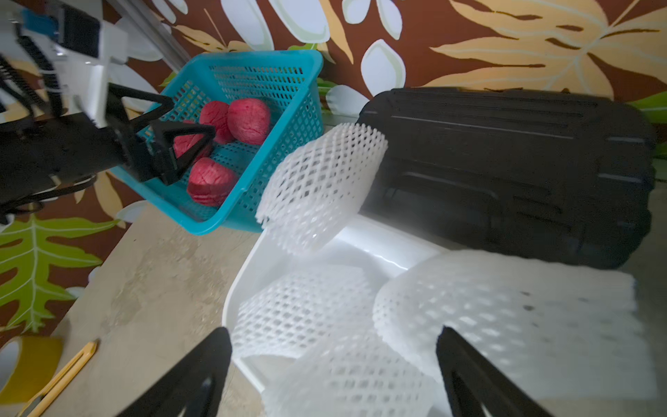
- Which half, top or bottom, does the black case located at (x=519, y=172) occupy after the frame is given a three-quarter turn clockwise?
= top
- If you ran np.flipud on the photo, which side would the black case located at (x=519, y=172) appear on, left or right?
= right
